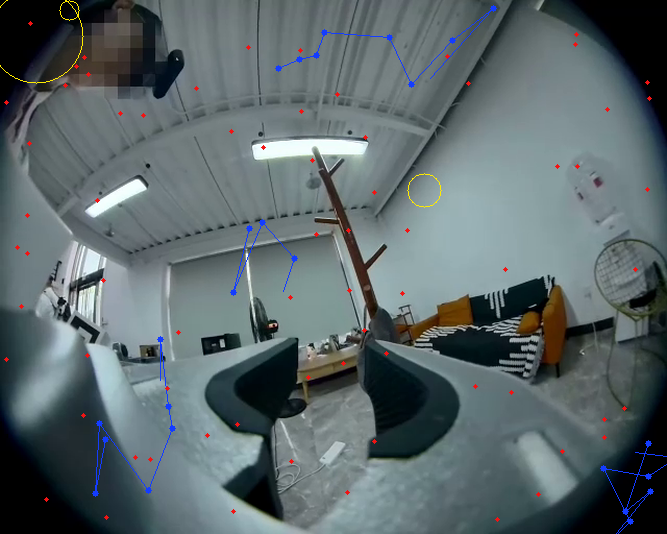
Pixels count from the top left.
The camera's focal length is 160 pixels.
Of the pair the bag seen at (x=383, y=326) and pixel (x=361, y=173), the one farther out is pixel (x=361, y=173).
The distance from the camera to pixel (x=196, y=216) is 198 centimetres.
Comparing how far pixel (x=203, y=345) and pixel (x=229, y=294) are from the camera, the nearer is pixel (x=203, y=345).
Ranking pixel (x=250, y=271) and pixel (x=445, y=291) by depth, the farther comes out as pixel (x=250, y=271).
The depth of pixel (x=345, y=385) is 183 centimetres.
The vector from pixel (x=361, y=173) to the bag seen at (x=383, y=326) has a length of 248 centimetres.
